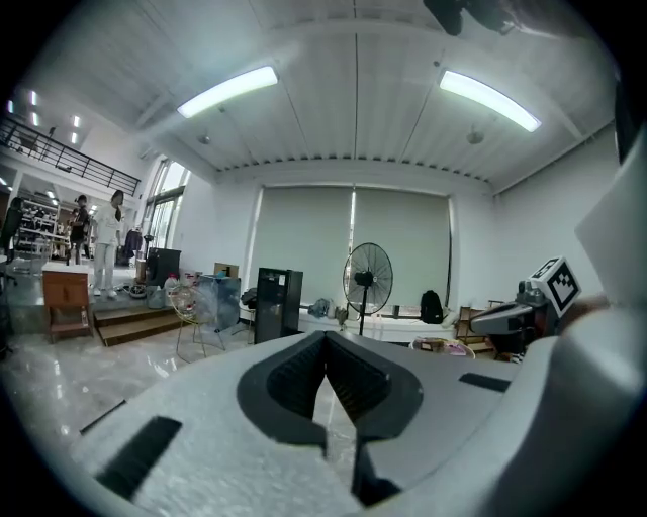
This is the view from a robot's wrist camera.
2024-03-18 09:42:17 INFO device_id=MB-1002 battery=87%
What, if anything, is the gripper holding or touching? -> The gripper does not appear to be holding or touching any object.
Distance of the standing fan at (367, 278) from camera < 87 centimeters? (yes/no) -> No
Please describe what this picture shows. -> The picture shows a wide-angle view from a robotic gripper of a bright, high-ceilinged indoor space with a fan before covered windows, assorted furniture and equipment, and people standing on the left.
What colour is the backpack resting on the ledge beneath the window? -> Black
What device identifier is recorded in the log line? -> MB-1002
